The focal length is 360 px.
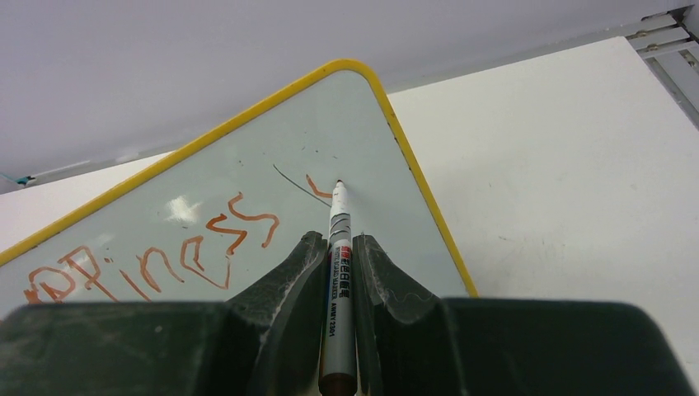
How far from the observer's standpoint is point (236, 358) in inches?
1.43

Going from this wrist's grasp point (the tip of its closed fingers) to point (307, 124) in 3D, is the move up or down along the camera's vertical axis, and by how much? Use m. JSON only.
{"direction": "up", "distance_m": 0.057}

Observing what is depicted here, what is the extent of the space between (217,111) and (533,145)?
46.4 cm

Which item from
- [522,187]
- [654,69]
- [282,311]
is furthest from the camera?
[654,69]

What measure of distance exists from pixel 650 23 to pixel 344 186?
0.456 metres

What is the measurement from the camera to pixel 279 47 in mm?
478

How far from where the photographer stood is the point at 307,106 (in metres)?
0.188

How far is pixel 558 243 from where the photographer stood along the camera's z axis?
0.297 metres

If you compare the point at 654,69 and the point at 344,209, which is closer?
the point at 344,209

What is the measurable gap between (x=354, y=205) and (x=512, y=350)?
181mm

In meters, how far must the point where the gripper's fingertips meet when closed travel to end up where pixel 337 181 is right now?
0.061

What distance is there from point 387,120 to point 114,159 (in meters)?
0.677

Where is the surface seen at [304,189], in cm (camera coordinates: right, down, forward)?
(-2.4, -0.5, 20.3)

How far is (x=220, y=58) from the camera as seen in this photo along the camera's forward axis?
1.625ft

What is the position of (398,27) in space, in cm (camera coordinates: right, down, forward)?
(6.5, -21.2, 44.6)

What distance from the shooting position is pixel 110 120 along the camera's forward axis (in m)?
0.608

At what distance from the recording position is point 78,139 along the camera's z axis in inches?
25.80

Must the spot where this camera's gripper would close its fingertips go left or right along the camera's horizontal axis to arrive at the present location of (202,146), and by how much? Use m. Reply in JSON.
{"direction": "left", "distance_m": 0.073}

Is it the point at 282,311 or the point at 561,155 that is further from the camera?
the point at 561,155

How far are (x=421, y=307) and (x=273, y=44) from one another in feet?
1.559

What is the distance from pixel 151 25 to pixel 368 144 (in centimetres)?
42.1

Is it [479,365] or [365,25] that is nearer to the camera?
[479,365]

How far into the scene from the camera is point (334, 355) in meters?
0.088

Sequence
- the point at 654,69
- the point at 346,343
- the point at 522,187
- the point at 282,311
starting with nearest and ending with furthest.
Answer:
the point at 282,311 → the point at 346,343 → the point at 522,187 → the point at 654,69

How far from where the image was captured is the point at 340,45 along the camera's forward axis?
0.471 m

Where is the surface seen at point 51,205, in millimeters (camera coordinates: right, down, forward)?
(-527, 14, 630)

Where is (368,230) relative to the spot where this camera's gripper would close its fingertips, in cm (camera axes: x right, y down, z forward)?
(1.6, 0.2, 6.7)
